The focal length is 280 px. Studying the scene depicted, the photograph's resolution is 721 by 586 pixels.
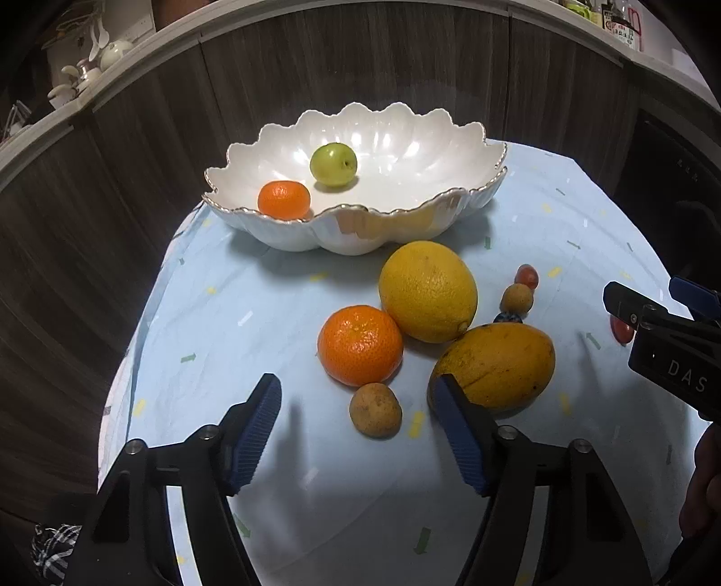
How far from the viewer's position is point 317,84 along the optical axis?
392 millimetres

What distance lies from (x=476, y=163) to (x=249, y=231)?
217mm

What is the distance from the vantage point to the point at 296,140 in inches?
11.89

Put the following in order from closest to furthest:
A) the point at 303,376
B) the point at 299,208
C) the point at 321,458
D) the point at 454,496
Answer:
1. the point at 454,496
2. the point at 321,458
3. the point at 303,376
4. the point at 299,208

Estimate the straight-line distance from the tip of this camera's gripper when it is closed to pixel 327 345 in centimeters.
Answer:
2.3

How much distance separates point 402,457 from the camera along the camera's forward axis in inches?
4.92

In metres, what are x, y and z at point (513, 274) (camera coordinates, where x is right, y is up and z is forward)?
(0.122, 0.025, 0.190)

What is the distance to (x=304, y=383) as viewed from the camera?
0.510 feet

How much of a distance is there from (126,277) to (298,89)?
25.06 inches

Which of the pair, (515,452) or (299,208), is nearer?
(515,452)

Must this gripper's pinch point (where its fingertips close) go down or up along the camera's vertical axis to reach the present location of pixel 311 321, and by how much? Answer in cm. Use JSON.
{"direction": "up", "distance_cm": 2.5}

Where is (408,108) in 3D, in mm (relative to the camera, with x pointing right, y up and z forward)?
(67, 257, 288)

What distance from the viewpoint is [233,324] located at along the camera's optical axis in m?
0.185

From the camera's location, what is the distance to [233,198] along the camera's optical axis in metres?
0.230

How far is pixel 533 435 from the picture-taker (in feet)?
0.390

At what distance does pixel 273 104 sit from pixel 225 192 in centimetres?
35.2

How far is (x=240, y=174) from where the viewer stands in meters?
0.255

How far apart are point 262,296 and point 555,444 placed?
0.718 ft

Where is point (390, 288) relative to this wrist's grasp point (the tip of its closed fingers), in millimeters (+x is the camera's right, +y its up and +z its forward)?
(18, 45, 17)

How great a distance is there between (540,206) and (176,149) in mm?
692

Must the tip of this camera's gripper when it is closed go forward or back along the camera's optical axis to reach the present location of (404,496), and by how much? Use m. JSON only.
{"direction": "back", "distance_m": 0.019}

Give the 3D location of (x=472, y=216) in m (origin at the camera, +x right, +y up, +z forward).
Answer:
(0.108, 0.086, 0.236)

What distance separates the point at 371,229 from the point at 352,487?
0.140 m

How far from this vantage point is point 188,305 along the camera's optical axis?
200 millimetres

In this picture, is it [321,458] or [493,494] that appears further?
[321,458]

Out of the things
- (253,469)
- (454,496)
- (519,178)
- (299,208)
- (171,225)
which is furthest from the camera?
(171,225)

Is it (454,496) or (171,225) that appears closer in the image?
(454,496)
